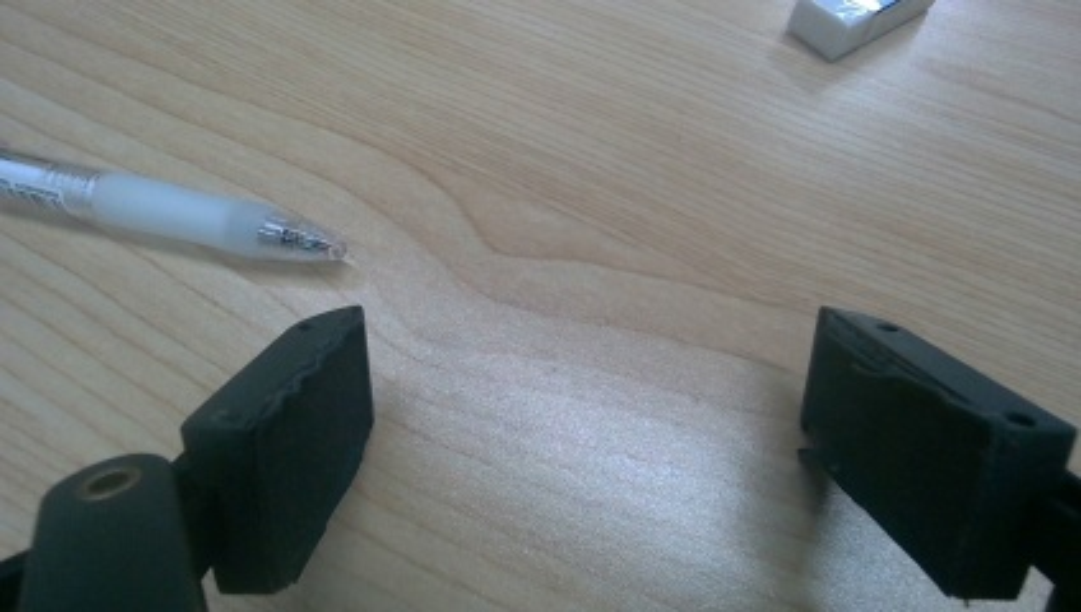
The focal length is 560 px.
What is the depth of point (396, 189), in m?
0.128
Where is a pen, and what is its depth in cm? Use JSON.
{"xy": [164, 212], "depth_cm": 11.4}
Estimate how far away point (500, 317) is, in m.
0.112
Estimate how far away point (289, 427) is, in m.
0.065
